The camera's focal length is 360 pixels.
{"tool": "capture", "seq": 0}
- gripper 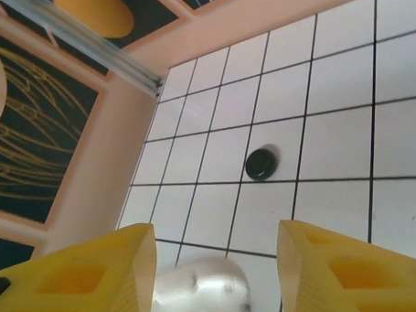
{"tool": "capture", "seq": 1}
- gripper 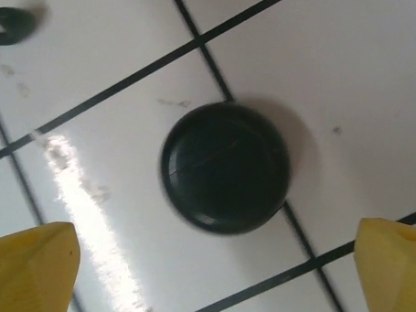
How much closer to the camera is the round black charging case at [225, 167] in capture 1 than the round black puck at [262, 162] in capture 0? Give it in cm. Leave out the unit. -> 39.7
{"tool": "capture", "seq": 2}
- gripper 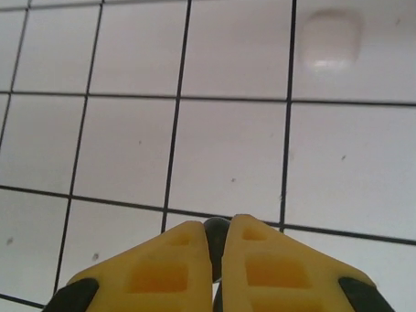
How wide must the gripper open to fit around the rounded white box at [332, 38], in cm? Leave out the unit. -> 4.8
